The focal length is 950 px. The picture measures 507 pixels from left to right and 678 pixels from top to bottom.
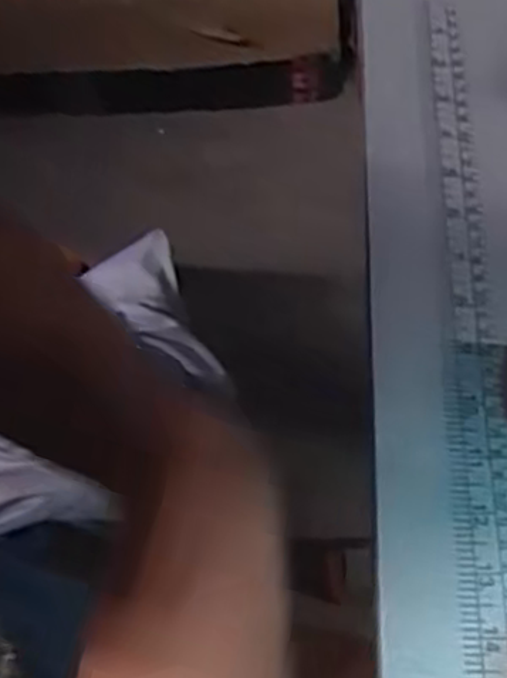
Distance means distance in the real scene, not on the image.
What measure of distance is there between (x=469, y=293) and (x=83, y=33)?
1131 mm

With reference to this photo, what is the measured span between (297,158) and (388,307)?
1.18 meters

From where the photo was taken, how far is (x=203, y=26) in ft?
4.60

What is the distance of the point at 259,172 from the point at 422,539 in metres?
1.25

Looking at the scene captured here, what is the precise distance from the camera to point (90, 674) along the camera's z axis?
26.9 cm

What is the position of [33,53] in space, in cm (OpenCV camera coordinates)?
(-30.8, -40.3, 145.9)

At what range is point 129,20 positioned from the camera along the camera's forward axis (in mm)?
1402

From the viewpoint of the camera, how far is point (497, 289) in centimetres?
43.0

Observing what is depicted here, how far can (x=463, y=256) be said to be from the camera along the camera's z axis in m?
0.44

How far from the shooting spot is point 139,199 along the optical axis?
1.52 m

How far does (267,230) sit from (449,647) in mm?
1213

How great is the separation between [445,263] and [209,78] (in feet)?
3.74

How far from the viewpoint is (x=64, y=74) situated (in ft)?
4.85

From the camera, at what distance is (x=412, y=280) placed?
0.43m

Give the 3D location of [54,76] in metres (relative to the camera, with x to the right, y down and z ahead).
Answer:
(-0.284, -0.379, 1.483)

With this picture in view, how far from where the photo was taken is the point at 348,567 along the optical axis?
3.606ft

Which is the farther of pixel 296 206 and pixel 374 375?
pixel 296 206

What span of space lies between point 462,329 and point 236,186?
116.0 cm

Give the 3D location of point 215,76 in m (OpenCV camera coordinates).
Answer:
(-0.052, -0.394, 1.505)
